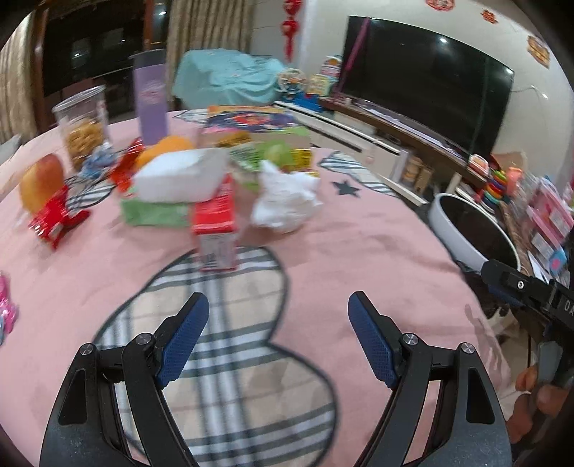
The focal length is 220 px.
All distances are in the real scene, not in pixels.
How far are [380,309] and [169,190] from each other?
0.645ft

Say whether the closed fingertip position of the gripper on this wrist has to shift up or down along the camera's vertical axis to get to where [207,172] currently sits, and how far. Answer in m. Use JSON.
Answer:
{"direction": "up", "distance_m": 0.083}

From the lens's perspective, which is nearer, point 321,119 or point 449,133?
point 449,133

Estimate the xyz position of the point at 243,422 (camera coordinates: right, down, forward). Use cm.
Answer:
(-2.0, 11.1, 9.6)

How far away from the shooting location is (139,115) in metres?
0.31

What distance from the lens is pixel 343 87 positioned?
125.5cm

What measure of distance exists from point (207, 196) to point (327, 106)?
5.012 feet

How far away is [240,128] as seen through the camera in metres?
0.31

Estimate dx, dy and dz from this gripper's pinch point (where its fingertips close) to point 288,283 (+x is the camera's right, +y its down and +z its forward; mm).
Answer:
(10, 3, 46)

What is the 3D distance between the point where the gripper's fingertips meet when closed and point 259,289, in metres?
0.04

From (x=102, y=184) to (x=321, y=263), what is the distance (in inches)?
12.02

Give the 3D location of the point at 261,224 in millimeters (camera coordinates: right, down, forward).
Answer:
(-13, -10, 190)

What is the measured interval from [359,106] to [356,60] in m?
0.35

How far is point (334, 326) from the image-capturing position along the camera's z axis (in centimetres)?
15.2

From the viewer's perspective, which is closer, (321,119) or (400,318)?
(400,318)

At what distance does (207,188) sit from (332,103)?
1503 millimetres

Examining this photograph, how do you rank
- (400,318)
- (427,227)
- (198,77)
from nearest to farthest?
1. (400,318)
2. (427,227)
3. (198,77)

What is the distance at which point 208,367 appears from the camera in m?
0.12

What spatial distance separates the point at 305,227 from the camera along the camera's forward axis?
0.23 meters

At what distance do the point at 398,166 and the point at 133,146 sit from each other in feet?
4.32

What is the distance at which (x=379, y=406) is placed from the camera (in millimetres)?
106

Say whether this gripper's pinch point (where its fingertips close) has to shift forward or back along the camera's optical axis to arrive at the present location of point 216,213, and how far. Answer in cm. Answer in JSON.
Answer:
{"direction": "forward", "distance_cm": 2.8}

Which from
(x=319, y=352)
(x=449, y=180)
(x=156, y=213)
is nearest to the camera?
(x=319, y=352)

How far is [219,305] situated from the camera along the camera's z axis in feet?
0.51

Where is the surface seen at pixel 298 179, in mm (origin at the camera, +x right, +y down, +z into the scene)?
(21, -54, 206)

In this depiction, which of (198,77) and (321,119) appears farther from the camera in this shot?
(198,77)

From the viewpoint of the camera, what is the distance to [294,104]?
62.15 inches
